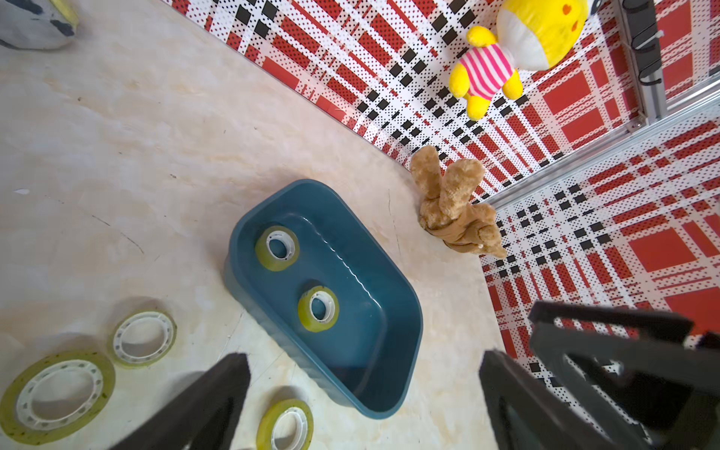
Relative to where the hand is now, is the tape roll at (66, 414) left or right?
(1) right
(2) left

2

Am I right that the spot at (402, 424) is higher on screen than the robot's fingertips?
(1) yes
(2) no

2

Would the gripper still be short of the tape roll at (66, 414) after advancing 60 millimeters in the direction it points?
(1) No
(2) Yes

1

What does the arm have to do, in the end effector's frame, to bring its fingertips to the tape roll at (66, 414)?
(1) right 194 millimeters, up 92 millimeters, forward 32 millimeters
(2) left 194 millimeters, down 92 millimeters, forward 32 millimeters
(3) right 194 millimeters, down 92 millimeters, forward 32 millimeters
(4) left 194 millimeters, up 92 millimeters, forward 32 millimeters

2

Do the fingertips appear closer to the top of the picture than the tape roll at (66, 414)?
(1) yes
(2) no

1

